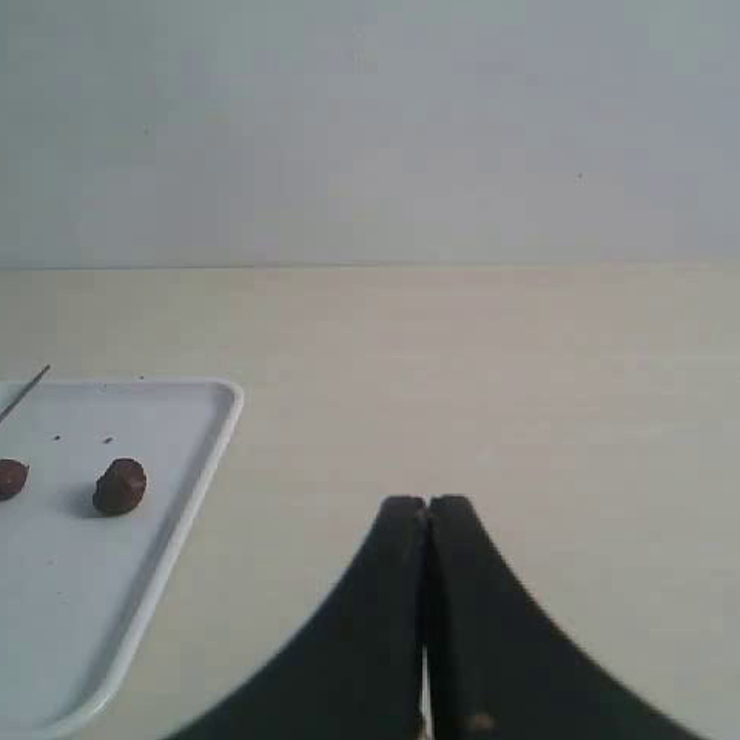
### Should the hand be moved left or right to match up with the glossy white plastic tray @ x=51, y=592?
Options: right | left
left

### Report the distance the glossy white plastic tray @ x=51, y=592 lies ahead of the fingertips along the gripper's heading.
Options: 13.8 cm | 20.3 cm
20.3 cm

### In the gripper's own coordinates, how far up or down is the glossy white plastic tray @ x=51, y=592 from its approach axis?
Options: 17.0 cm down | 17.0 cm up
17.0 cm down

